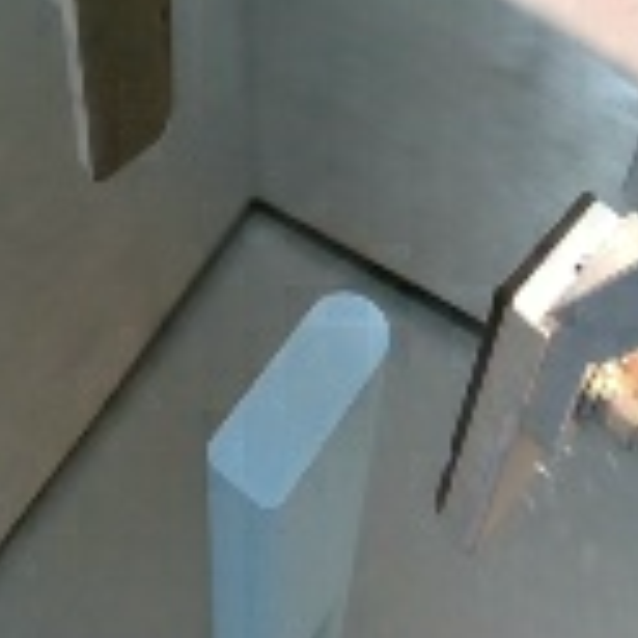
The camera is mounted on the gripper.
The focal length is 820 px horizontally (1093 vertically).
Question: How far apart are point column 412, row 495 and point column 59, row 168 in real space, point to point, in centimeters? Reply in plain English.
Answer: The actual distance between point column 412, row 495 and point column 59, row 168 is close to 18.9 cm.

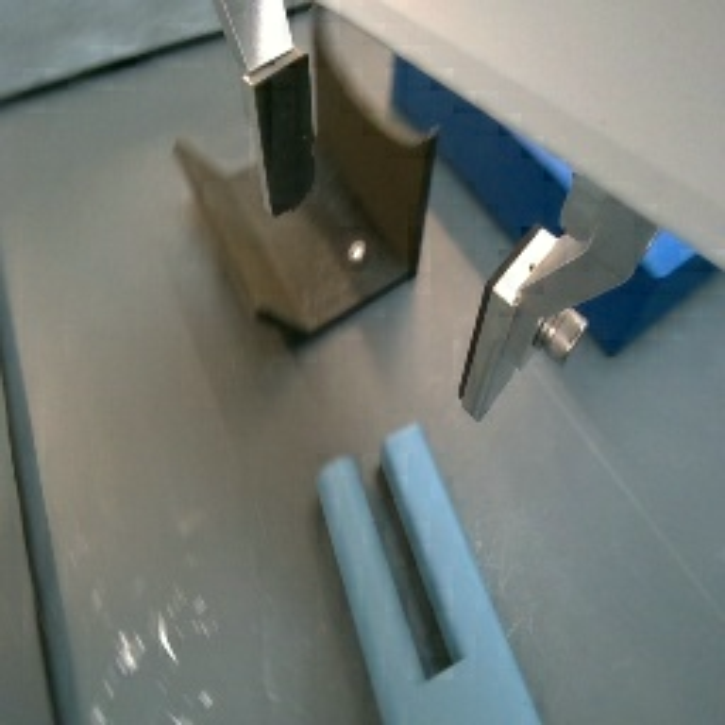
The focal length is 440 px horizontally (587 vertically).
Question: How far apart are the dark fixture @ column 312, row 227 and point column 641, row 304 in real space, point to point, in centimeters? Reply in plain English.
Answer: The actual distance between the dark fixture @ column 312, row 227 and point column 641, row 304 is close to 18.8 cm.

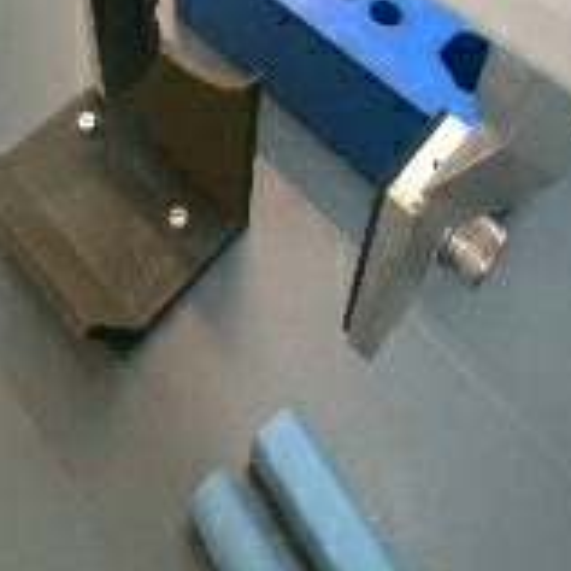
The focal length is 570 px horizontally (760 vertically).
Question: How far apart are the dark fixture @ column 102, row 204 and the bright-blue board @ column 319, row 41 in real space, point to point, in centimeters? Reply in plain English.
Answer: The actual distance between the dark fixture @ column 102, row 204 and the bright-blue board @ column 319, row 41 is close to 13.3 cm.

